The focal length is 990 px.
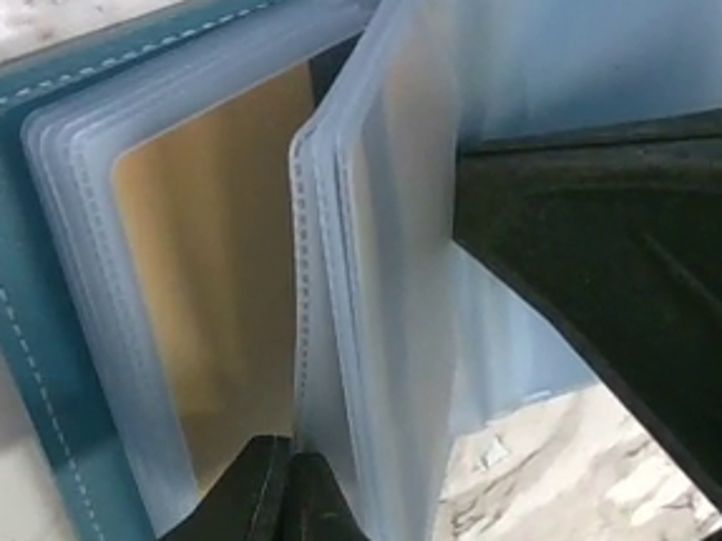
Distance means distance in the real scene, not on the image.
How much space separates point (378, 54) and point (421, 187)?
0.03 meters

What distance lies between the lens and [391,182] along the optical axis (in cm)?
13.5

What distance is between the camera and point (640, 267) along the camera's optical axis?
0.15 meters

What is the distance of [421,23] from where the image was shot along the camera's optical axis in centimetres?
15.0

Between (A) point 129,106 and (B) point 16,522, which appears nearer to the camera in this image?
(A) point 129,106

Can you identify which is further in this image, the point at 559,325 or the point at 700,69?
the point at 700,69

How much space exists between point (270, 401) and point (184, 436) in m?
0.02

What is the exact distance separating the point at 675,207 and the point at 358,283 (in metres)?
0.05

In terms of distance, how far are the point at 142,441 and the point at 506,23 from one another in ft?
0.30

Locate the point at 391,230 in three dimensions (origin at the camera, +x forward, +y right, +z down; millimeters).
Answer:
(137, 4, -5)

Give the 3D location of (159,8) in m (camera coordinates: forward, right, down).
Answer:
(0.136, -0.027, -0.035)

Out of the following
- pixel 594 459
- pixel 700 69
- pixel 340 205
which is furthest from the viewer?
pixel 594 459

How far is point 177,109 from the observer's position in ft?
0.44

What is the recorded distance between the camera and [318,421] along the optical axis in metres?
0.14

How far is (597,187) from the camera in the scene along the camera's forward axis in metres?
0.15

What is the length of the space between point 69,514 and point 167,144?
0.07 meters

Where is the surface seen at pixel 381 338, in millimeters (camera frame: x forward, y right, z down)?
(138, 3, 10)

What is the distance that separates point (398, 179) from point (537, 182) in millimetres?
28

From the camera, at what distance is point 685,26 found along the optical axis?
0.595ft

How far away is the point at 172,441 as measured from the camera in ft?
0.52

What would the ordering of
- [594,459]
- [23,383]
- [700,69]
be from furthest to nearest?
[594,459] > [700,69] > [23,383]

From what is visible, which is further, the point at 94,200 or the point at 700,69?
the point at 700,69

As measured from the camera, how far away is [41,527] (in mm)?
160
